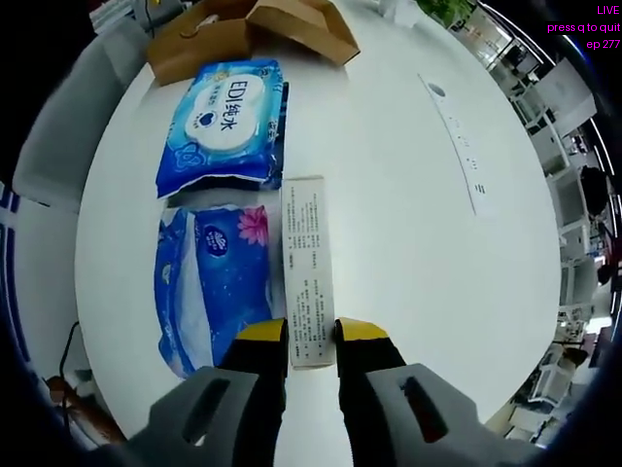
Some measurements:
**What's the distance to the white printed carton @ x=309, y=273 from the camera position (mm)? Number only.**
118

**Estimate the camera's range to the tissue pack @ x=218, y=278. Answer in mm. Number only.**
113

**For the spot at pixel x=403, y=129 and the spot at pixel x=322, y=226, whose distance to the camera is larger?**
spot at pixel x=403, y=129

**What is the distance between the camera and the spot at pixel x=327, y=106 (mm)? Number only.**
219

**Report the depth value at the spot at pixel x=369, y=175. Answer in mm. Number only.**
205

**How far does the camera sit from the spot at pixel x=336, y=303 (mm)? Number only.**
174

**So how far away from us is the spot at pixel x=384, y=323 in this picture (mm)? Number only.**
175

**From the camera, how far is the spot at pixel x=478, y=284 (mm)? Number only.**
199

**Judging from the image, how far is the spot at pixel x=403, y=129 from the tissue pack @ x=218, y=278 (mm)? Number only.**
265

